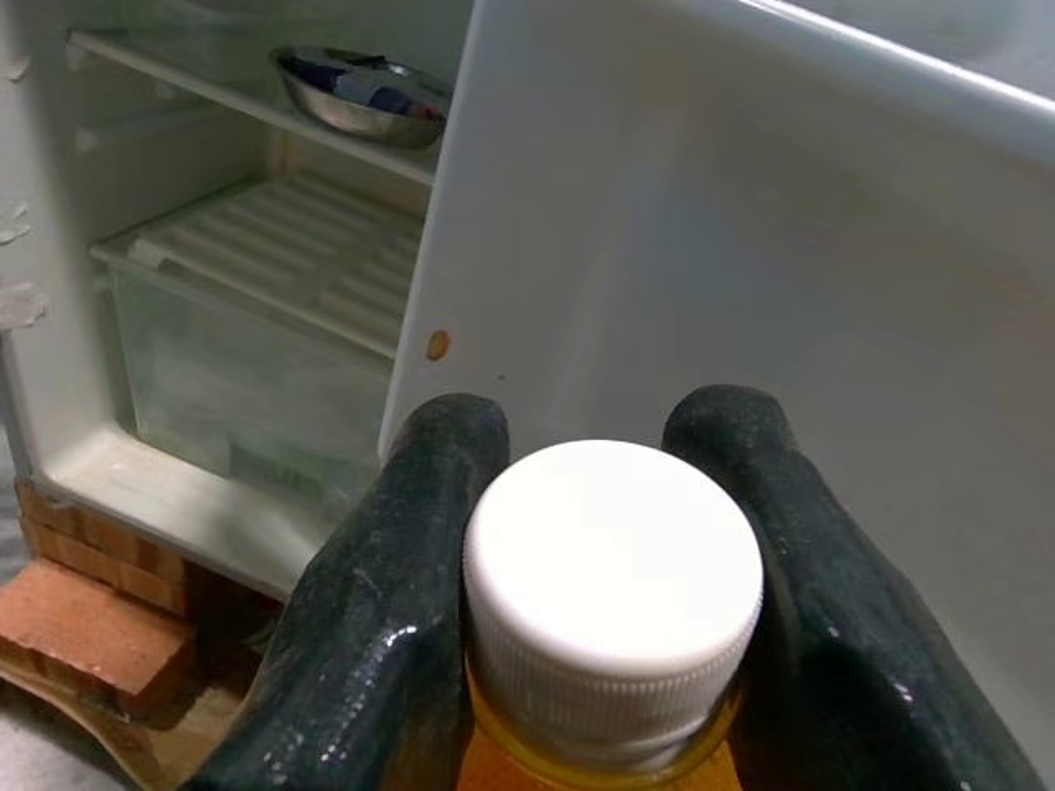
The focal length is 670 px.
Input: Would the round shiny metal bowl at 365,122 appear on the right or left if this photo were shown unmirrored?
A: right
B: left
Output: B
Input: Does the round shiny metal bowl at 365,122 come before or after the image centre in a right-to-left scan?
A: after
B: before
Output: A
